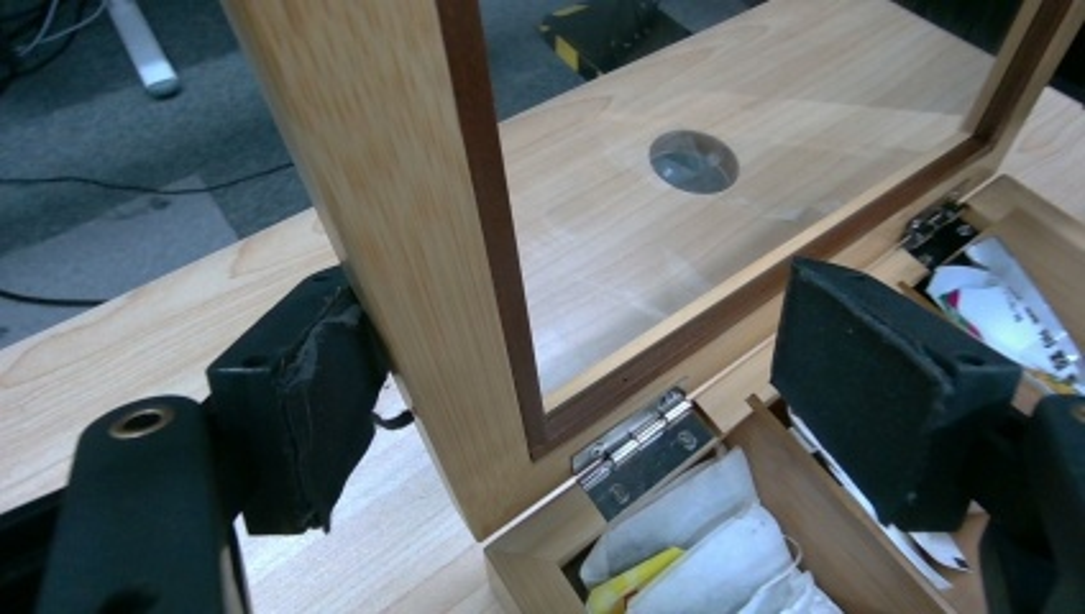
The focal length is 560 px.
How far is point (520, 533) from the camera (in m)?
0.128
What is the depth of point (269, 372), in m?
0.067
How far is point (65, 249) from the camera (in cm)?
103.3
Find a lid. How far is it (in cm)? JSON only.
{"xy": [566, 272], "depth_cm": 26.1}
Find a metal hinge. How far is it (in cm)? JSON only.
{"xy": [628, 461], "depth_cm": 14.0}
